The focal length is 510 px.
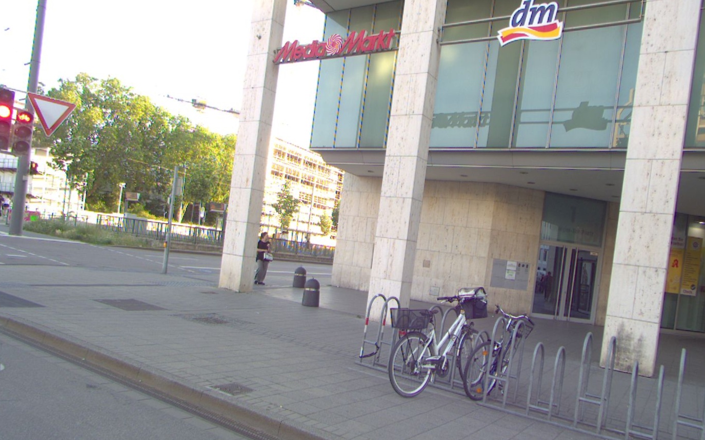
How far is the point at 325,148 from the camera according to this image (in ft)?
56.5

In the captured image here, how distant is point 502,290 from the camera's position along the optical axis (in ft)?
54.1

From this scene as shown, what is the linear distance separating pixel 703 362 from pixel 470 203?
8238 millimetres

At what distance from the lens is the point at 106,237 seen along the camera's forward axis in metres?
27.8

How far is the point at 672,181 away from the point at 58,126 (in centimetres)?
1158

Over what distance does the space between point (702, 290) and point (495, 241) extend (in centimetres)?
968

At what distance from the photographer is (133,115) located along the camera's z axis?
81.3 meters

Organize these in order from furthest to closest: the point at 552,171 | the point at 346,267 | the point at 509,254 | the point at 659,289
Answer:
the point at 346,267, the point at 509,254, the point at 552,171, the point at 659,289

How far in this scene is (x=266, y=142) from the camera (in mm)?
14628

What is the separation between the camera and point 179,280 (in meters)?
15.5

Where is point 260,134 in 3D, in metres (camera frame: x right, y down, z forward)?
(-2.53, -2.26, 14.45)

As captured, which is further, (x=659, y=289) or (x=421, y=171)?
(x=421, y=171)

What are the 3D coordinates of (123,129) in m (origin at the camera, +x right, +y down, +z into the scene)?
(-34.38, -12.95, 79.93)

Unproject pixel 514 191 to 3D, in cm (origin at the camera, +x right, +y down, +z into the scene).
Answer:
(541, -91, 1667)

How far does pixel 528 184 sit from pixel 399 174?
6232 millimetres

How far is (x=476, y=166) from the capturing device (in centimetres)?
1452

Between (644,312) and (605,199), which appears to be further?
(605,199)

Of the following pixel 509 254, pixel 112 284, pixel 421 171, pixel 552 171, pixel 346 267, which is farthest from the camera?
pixel 346 267

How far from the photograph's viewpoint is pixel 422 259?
17698mm

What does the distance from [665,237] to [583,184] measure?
21.4 feet

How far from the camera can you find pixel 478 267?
54.5 ft

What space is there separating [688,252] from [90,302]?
18.4 metres

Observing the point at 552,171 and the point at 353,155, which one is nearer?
the point at 552,171
